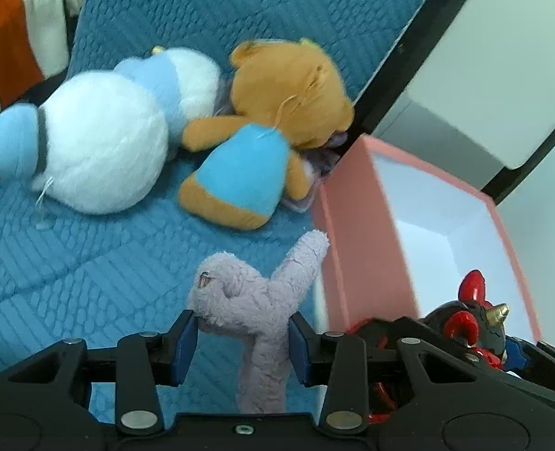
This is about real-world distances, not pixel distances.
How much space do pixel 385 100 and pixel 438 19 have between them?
0.410ft

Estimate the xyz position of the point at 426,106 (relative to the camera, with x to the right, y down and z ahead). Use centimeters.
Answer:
(19.2, -15.1, 40.1)

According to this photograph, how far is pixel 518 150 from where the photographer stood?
1.547 ft

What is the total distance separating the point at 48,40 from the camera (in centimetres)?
33.1

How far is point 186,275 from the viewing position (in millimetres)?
333

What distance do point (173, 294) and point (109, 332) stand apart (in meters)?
0.073

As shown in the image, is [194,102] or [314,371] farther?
[194,102]

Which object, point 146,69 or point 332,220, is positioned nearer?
point 146,69

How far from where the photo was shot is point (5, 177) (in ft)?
0.733

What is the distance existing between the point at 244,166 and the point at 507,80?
374mm

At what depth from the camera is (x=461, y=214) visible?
52.7cm

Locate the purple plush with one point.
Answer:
(259, 314)

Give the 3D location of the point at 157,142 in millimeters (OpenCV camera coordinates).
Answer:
(-110, -78, 306)

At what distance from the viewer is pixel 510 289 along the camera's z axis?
1.459 feet

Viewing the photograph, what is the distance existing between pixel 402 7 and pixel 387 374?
39.2 cm

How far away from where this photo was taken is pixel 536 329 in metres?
0.385

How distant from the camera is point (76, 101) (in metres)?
0.244

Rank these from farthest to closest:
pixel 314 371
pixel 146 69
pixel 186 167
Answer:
pixel 186 167
pixel 146 69
pixel 314 371
